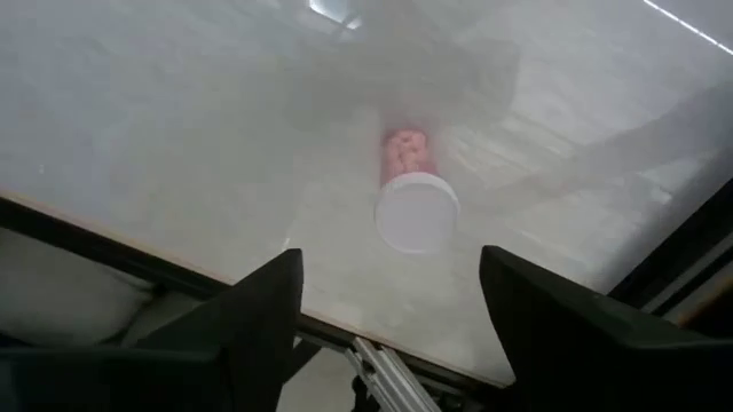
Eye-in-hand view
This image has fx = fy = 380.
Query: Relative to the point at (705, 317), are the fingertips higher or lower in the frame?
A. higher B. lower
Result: A.
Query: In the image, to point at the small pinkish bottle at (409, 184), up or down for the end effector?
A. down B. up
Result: B.
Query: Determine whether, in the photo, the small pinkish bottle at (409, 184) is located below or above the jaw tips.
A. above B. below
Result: A.
